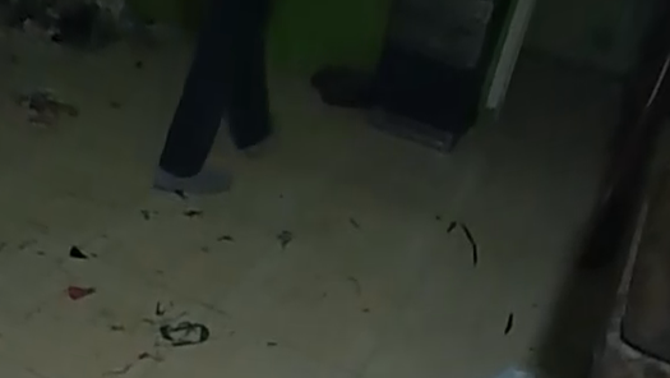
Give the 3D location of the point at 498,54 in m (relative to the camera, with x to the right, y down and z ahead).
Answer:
(0.484, -0.398, 2.492)

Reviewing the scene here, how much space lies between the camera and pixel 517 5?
2.306m

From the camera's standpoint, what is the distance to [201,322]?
186.9 cm

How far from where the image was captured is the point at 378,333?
6.490 ft

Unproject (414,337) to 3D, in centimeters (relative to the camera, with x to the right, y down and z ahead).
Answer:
(19.2, 37.1, 198.1)

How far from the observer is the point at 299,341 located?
1.905 metres

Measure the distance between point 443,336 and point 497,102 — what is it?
3.216ft

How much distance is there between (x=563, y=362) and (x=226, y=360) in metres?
0.746

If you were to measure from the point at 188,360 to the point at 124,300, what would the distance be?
0.710 feet

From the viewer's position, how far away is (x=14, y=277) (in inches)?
73.01

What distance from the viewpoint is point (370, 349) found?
193.4 centimetres

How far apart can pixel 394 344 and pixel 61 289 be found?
2.684ft

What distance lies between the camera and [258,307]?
6.443 feet

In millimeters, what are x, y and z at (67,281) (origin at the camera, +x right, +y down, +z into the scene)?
(-657, 227, 1913)

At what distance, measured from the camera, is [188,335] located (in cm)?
183.9

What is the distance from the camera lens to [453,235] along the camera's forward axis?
236.5 centimetres
